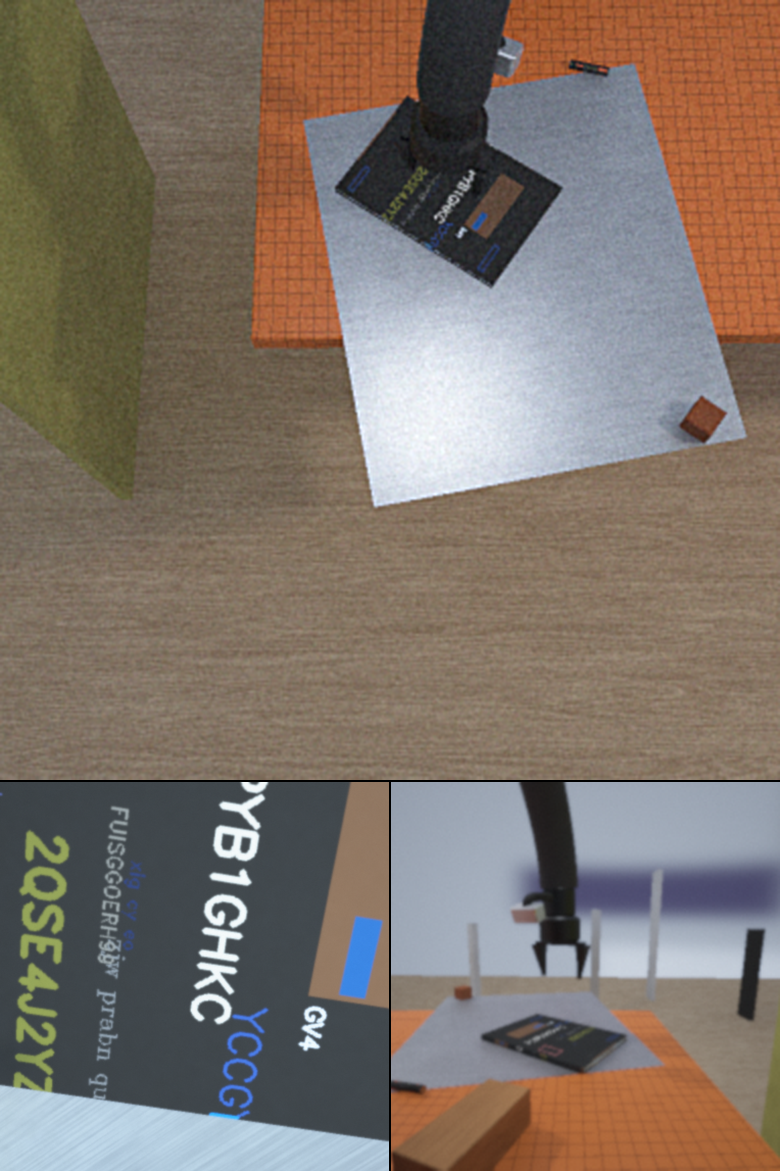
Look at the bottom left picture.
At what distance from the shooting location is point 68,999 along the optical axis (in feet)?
0.65

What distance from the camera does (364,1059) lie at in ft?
0.65

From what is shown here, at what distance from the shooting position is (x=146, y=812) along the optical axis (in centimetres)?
18.1

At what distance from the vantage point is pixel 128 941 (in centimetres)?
19.2

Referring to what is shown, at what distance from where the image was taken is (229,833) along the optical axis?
7.11 inches

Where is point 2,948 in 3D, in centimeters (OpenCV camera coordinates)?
(-5.0, -0.7, 19.6)

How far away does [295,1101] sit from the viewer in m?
0.20

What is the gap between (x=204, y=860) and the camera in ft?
0.60

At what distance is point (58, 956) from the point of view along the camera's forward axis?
196 millimetres

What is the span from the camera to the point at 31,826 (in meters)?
0.18
